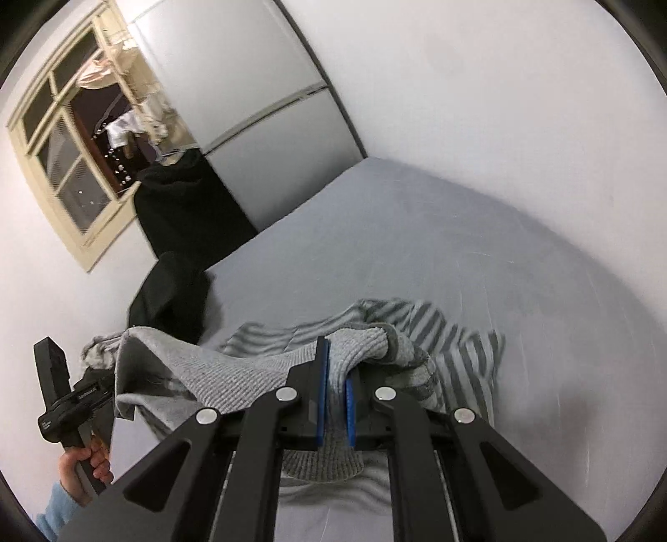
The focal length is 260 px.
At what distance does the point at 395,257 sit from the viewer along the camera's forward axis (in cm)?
43.1

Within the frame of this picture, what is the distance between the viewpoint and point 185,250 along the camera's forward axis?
90.0 cm

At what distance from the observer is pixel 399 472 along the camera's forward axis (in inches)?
1.79

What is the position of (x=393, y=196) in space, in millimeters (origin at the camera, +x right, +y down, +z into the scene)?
(137, -184, 561)

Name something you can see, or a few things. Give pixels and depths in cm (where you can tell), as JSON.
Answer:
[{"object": "window", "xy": [70, 166]}, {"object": "wardrobe", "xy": [259, 116], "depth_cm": 73.6}]

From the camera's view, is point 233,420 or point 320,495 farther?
point 320,495

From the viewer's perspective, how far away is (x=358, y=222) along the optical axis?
566 mm

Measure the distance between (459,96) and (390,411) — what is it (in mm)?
480

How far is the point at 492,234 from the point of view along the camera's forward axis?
349 mm

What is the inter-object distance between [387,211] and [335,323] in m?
0.289

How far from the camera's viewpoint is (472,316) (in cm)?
28.8

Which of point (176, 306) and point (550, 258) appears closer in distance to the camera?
point (550, 258)

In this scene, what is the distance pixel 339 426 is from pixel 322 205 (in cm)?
68.5

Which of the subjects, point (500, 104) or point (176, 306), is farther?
point (176, 306)

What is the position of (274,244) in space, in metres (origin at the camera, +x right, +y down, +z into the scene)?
(-0.163, -0.090, 0.698)

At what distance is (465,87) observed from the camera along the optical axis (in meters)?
0.297

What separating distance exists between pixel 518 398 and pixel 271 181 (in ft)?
3.068

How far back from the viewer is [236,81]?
63.6 cm
